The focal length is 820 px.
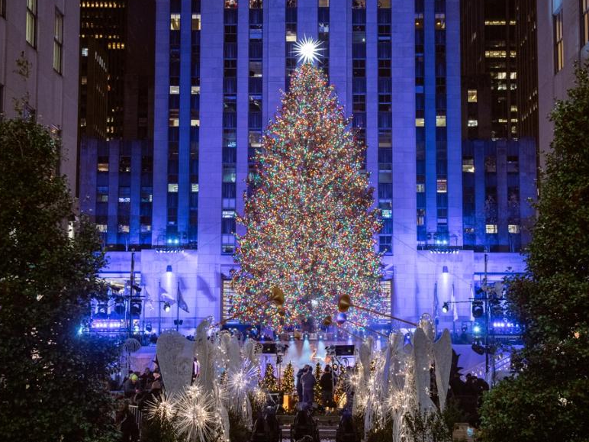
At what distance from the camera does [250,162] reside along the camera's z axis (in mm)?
69208

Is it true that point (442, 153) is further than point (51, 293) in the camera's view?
Yes

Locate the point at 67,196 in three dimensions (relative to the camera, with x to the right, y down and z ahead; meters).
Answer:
(-2.90, -0.31, 10.52)

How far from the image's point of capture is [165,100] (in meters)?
73.2

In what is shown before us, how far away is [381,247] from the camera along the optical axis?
67.9m

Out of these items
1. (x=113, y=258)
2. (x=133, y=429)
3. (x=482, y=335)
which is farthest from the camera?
(x=113, y=258)

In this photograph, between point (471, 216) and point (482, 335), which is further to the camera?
point (471, 216)

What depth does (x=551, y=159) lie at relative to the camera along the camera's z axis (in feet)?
33.9

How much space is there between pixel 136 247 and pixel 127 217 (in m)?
3.10

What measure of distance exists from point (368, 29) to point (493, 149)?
16.9 meters

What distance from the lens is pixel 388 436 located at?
18.7 meters

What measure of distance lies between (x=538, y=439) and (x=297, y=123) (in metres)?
39.0

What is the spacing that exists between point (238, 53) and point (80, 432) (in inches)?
2472

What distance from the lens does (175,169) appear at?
73.1 metres

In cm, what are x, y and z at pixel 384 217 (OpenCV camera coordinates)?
(750, -32, 6838)

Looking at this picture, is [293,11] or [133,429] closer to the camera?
[133,429]

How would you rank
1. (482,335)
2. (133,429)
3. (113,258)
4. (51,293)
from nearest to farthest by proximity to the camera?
(51,293)
(133,429)
(482,335)
(113,258)

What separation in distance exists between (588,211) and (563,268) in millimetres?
741

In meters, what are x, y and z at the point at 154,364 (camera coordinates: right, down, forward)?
(-5.24, 5.37, 30.89)

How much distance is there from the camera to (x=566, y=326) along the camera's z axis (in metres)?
9.75

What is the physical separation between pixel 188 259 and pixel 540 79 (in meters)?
40.3

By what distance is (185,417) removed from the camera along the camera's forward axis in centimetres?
1573

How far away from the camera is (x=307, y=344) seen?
34111 millimetres
